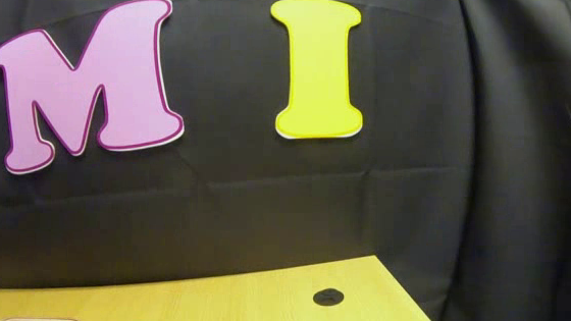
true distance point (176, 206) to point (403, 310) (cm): 44
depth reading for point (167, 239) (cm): 57
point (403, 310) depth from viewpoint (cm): 45
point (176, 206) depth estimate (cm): 56
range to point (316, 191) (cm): 61
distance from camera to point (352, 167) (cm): 61
